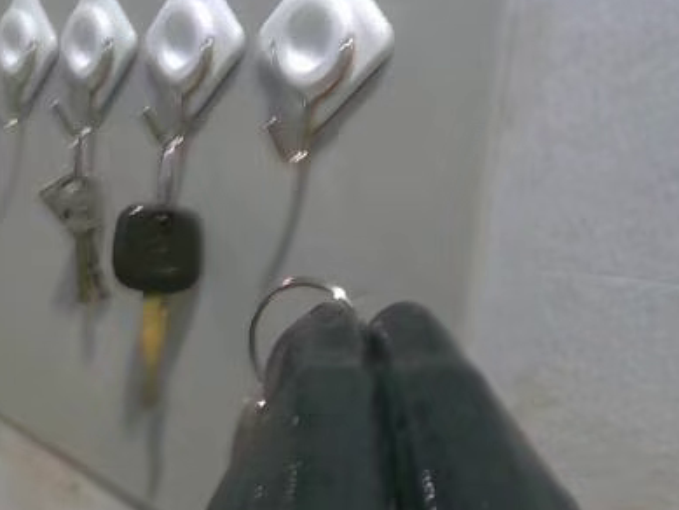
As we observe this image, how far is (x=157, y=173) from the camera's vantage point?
283 mm

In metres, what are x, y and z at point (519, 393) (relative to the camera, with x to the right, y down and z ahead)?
(0.052, 0.040, 0.202)

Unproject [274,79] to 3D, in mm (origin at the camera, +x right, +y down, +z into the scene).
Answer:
(-22, -60, 243)

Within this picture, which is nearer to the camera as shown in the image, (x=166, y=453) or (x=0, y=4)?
(x=166, y=453)

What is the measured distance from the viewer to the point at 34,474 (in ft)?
1.219

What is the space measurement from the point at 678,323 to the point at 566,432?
0.140ft

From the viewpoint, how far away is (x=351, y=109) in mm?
226

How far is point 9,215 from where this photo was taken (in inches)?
14.11

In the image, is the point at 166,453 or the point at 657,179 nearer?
the point at 657,179

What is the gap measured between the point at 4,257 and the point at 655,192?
319 mm

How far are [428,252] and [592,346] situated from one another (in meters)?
0.054

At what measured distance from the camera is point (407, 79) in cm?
21.3

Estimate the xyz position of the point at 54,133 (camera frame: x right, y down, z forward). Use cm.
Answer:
(-13.3, -5.7, 32.6)

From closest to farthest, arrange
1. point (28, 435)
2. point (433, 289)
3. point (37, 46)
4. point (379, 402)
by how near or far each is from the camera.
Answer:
point (379, 402)
point (433, 289)
point (37, 46)
point (28, 435)

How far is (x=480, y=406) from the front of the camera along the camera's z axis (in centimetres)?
7.0

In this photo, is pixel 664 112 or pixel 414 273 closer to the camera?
pixel 664 112

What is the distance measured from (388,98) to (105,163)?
14.4cm

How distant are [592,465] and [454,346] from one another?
130 mm

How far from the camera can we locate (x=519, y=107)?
19.5 cm

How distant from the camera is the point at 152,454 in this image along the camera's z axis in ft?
0.992

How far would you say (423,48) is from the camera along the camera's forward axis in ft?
0.688

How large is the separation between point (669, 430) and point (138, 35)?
0.775 ft

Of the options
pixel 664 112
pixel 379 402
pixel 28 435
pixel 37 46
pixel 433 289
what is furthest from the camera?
pixel 28 435
